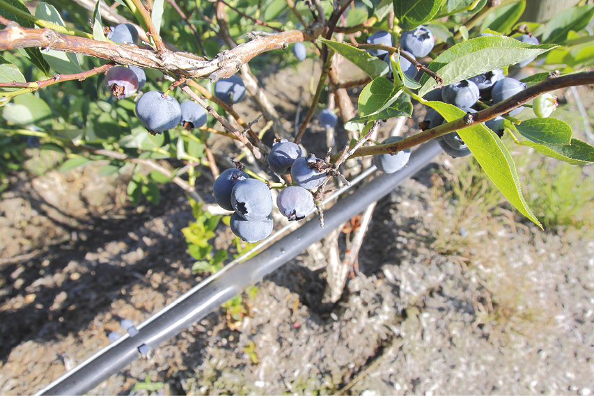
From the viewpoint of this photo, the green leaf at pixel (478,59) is 0.126 meters away.
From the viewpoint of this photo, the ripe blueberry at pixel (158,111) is 0.155 meters away.
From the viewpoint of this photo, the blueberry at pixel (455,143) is 0.154 meters away.
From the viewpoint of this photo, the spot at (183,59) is 0.130 meters away.
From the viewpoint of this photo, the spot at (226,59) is 0.132 meters away.
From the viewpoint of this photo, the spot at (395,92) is 0.146 meters away.
